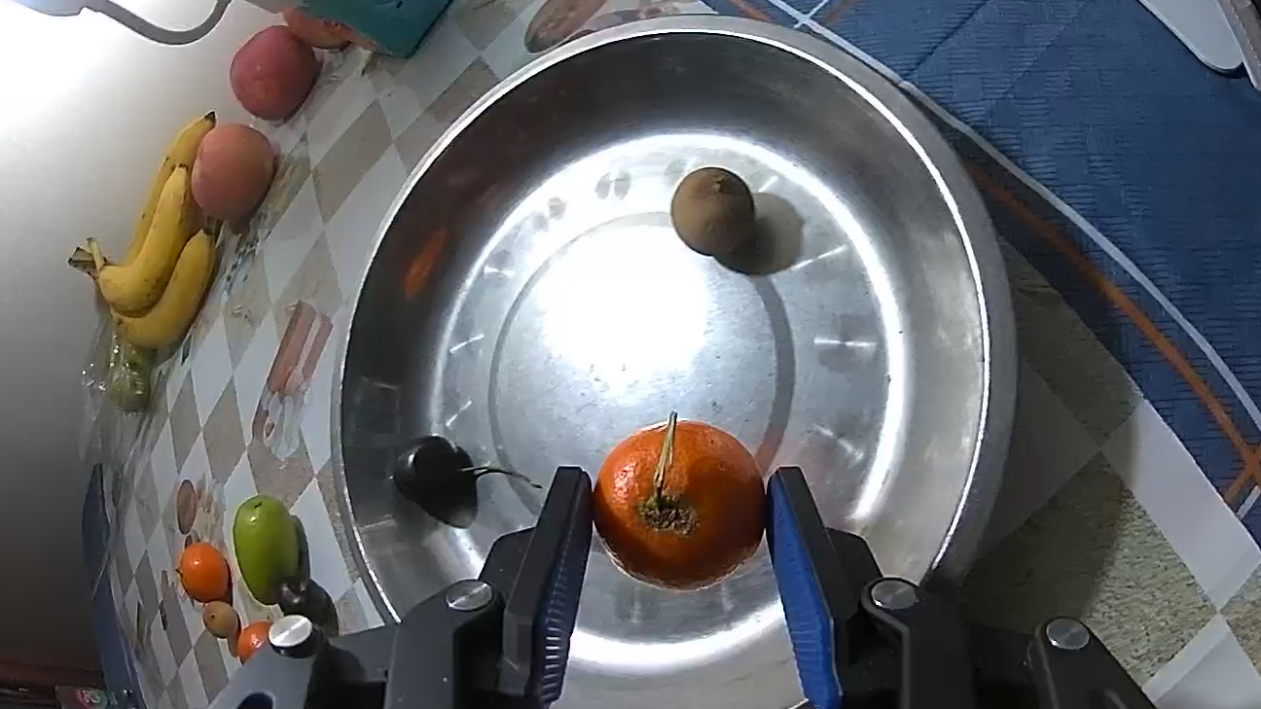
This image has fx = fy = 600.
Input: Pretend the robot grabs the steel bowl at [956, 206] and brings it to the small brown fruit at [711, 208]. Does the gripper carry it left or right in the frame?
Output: left
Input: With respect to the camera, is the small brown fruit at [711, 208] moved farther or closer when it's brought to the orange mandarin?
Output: closer
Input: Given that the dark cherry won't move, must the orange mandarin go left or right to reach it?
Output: left
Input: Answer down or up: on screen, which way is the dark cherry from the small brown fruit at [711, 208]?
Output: down
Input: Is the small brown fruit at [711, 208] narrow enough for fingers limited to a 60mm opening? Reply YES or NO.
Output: YES.
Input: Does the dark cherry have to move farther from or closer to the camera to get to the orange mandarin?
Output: closer
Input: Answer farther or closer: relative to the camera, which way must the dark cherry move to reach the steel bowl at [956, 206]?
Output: closer
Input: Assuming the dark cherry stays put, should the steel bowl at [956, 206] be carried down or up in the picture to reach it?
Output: down
